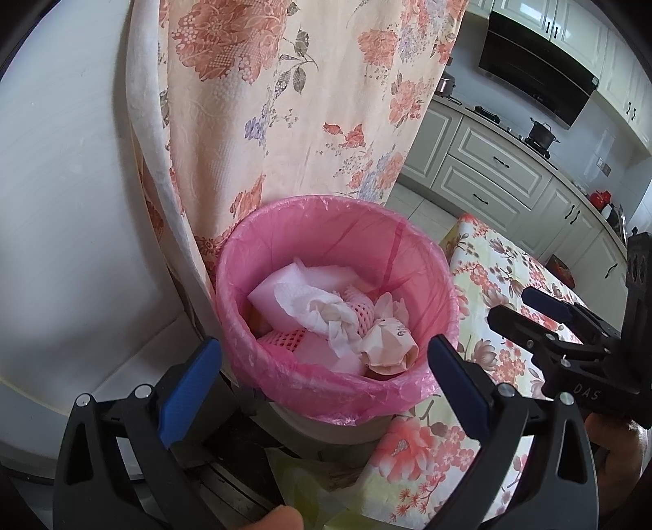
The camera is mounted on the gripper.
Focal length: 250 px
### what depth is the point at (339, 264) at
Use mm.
379

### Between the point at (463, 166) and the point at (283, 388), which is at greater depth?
point at (463, 166)

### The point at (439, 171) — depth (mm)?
1576

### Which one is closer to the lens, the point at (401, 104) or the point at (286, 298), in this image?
point at (286, 298)

